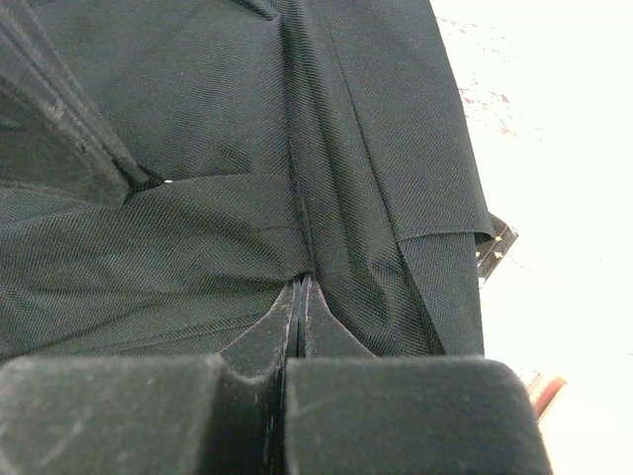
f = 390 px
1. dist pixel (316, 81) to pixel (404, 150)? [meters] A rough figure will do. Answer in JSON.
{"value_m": 0.05}
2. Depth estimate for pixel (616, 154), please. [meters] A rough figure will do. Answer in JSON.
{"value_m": 0.20}
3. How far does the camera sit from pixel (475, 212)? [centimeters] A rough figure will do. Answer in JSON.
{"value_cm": 16}
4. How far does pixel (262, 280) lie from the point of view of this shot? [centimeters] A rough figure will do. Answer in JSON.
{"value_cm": 14}
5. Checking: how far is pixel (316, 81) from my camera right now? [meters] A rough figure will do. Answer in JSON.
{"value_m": 0.17}
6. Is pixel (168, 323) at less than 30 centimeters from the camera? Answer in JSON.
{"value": true}
